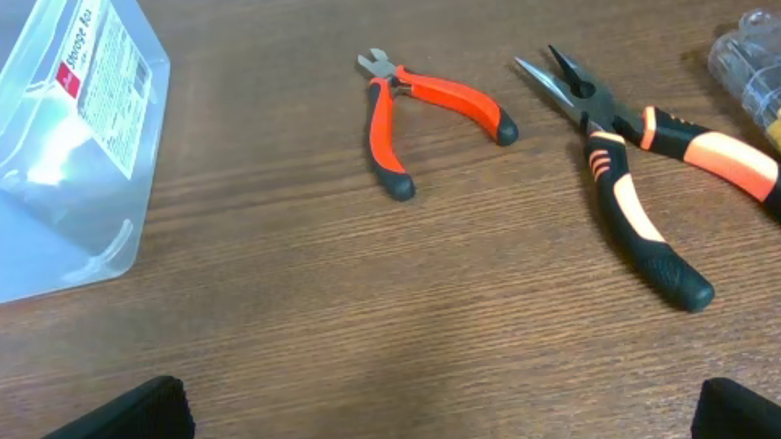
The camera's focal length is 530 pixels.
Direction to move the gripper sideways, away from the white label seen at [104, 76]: right.
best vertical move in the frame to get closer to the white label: up
